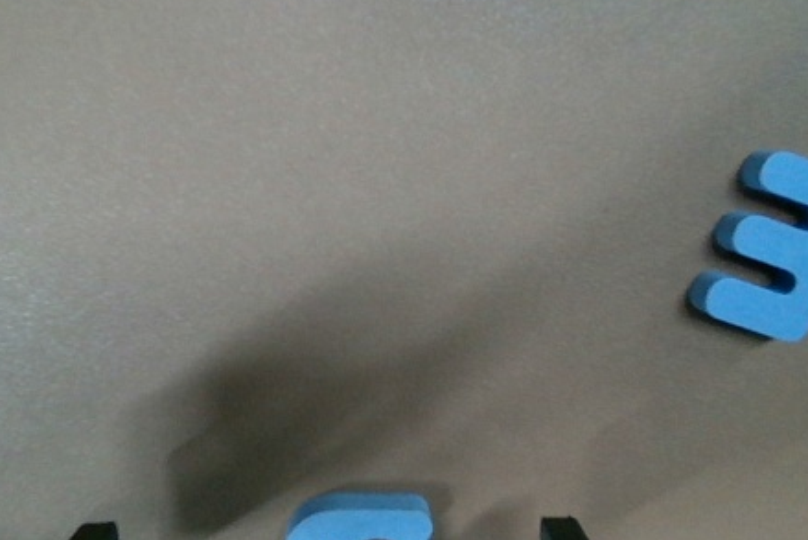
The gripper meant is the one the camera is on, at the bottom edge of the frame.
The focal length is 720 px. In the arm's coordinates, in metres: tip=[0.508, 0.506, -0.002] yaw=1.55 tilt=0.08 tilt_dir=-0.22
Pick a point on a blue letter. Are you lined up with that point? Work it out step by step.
Blue letter: pixel (332, 526)
Going straight down, the gripper lands at: (332, 529)
Error right in the image ≈ 0.001 m
Error up in the image ≈ 0.006 m
Image right, in the arm's axes = (cos(yaw), sin(yaw)) = (cos(1.55), sin(1.55)) = (0.021, 1.000)
Image up, in the arm's axes = (-sin(yaw), cos(yaw)) = (-1.000, 0.021)
Move = error right × image right + error up × image up = 0.001 × (0.021, 1.000) + 0.006 × (-1.000, 0.021) = (-0.006, 0.001) m
New position = tip + move = (0.508, 0.506) + (-0.006, 0.001) = (0.502, 0.507) m
Distance to move = √((-0.006)² + 0.001²) = 0.006 m
Lined up (within 0.02 m)? 0.006 < 0.02, so yes
